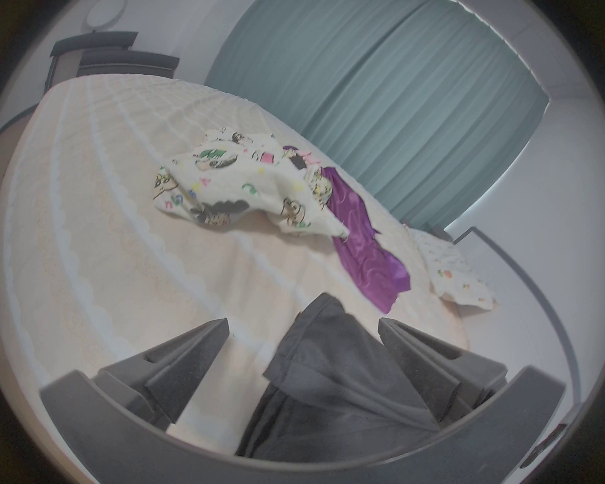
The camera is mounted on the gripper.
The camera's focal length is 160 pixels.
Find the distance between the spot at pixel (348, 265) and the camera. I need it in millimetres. 283
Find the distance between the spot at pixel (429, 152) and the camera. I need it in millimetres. 1066
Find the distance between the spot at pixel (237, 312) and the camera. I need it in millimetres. 136
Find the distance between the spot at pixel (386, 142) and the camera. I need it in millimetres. 1173
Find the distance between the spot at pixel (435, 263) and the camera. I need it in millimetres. 678
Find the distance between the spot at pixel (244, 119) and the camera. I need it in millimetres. 540
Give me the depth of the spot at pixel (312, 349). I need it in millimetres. 135
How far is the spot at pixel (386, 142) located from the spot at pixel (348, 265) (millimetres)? 1417
